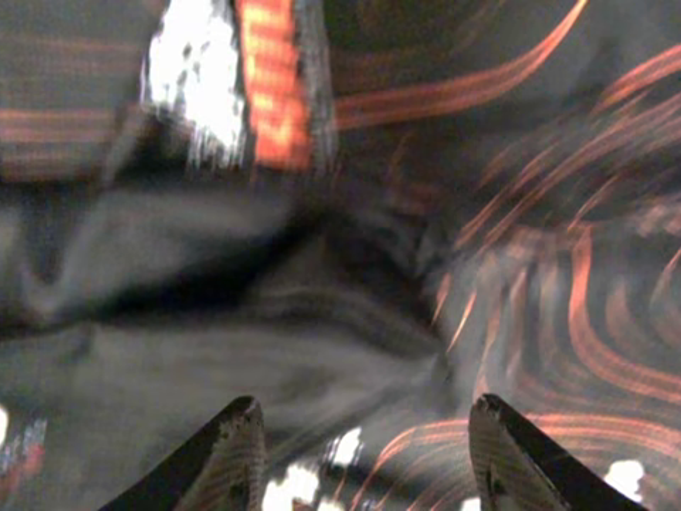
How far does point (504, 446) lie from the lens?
0.07 meters

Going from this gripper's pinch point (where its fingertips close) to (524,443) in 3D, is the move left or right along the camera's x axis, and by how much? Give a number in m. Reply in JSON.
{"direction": "right", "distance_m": 0.024}

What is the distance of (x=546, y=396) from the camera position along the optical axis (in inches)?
6.26

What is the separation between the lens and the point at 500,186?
5.69 inches

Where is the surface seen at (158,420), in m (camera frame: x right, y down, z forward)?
(-0.070, 0.064, 0.181)

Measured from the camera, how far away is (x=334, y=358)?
0.16 metres

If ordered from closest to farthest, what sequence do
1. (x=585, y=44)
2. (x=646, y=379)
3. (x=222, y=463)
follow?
(x=222, y=463), (x=585, y=44), (x=646, y=379)

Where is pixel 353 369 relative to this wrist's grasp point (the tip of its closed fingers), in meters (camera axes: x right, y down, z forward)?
(0.000, 0.006, 0.064)

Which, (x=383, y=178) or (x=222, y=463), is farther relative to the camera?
(x=383, y=178)

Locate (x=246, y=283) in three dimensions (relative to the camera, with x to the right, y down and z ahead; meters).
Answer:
(-0.033, 0.010, 0.163)

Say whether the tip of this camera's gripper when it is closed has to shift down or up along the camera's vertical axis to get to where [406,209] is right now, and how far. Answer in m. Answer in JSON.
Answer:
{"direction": "up", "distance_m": 0.049}

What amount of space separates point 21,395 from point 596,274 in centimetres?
21.5

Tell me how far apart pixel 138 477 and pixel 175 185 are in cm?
12.0

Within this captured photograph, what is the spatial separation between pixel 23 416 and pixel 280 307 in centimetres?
11.6

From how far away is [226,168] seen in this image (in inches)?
6.00

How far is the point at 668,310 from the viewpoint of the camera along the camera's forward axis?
0.15 m

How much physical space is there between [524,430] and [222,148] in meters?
0.12

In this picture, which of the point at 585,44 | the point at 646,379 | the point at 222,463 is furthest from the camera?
the point at 646,379

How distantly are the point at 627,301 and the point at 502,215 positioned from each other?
0.05 metres

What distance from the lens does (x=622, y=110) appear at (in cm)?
13.5

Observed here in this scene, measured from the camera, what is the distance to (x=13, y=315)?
17.3 centimetres

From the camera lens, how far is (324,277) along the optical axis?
6.15 inches

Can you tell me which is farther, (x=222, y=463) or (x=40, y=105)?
(x=40, y=105)

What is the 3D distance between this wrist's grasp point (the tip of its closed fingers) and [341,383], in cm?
6.9

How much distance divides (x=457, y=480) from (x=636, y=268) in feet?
0.33

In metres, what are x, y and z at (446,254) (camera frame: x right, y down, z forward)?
(0.035, 0.000, 0.152)

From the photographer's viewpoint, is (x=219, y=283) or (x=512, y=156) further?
(x=219, y=283)
